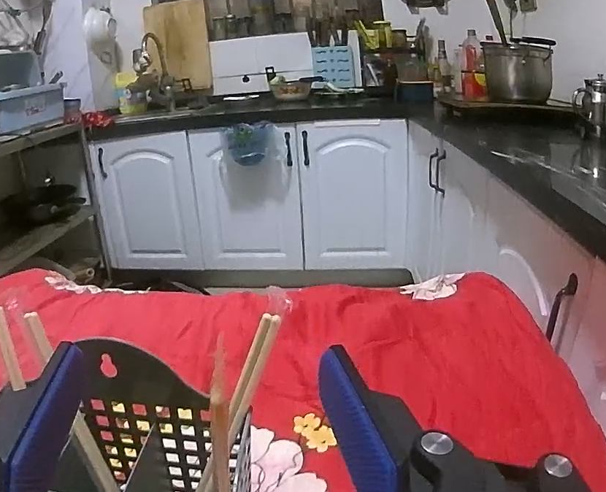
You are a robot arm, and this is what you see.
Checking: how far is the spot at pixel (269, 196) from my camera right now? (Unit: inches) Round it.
66
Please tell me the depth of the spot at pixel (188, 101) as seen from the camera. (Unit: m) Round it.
2.02
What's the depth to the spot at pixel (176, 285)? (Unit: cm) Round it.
182
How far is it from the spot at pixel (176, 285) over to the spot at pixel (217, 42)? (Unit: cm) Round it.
117
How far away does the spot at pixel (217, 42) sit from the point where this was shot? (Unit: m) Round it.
1.99
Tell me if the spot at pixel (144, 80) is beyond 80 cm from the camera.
yes
